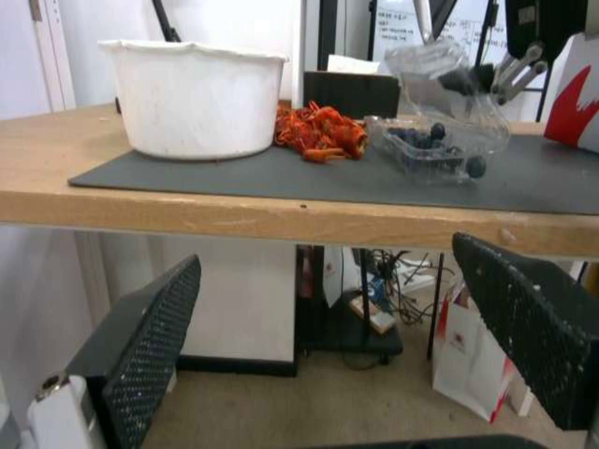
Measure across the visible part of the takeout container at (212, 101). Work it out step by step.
True size ~ 18.0 cm
Endpoints: (118, 98), (277, 104)
Size in the image = sqrt((277 - 118)**2 + (104 - 98)**2) = 159 px
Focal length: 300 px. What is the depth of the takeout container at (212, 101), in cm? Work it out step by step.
Distance from the camera = focal length * true size / size in the image = 300 * 18.0 / 159 = 34.0 cm
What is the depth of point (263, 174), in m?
0.32
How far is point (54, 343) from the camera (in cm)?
78.2
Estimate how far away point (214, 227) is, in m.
0.25
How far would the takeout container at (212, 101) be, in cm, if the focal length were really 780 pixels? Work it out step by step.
Distance from the camera = focal length * true size / size in the image = 780 * 18.0 / 159 = 88.3 cm
